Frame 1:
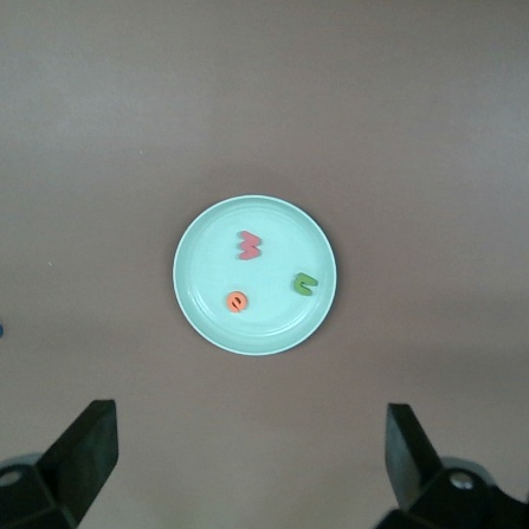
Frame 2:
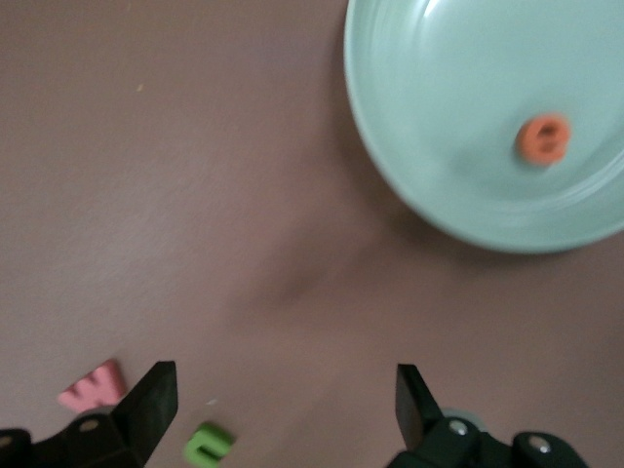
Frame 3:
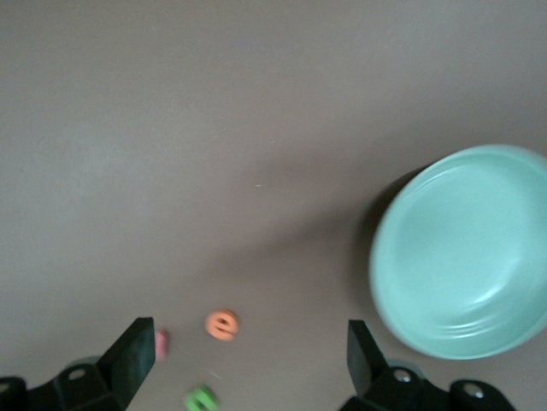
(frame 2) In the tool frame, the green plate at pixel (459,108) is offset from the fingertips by 8.9 centimeters to the right, 12.3 centimeters up and 5.2 centimeters forward.
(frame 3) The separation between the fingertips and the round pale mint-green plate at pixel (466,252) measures 24.6 centimeters.
